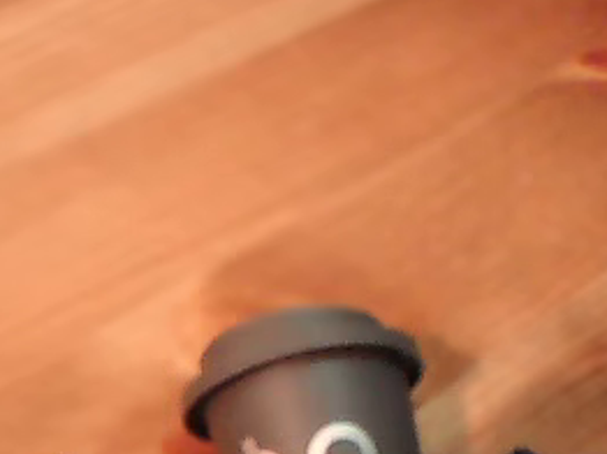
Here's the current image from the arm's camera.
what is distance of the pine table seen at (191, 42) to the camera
Approximately 24.2 cm
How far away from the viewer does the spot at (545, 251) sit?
Approximately 20.6 cm
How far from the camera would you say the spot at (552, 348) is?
Approximately 18.9 cm
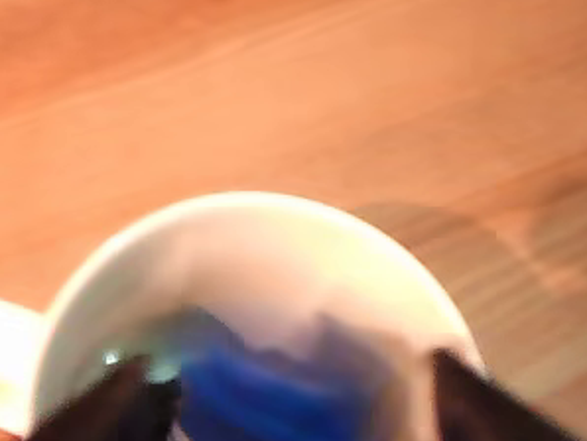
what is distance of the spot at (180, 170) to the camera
Approximately 26.3 cm
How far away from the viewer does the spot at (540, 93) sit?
Approximately 29.8 cm
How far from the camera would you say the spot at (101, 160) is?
Approximately 26.1 cm
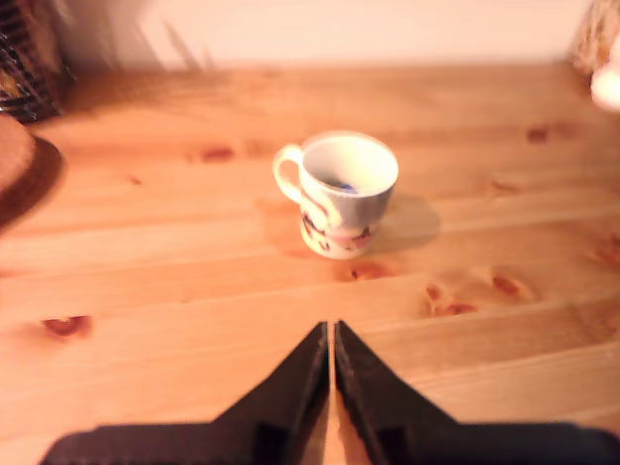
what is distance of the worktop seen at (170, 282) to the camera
Approximately 37.1 cm
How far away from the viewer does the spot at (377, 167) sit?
Approximately 39.4 cm
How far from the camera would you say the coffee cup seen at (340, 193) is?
Approximately 34.5 cm
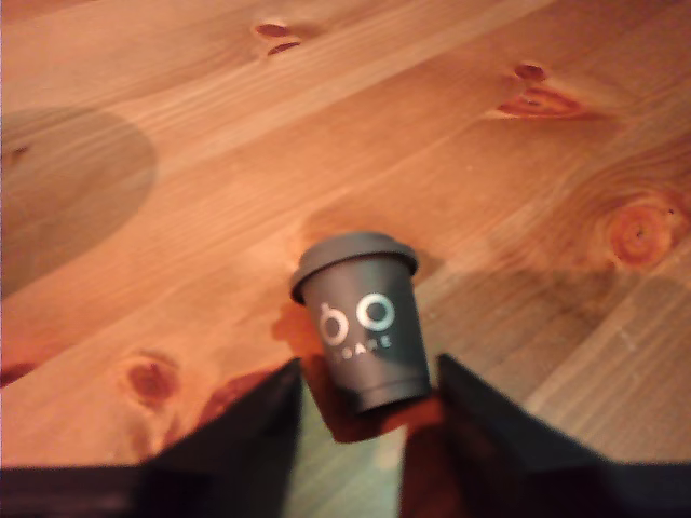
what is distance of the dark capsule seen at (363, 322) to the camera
Approximately 11.7 cm
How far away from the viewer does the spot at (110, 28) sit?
Approximately 24.0 cm
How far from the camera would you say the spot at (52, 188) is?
Approximately 17.4 cm
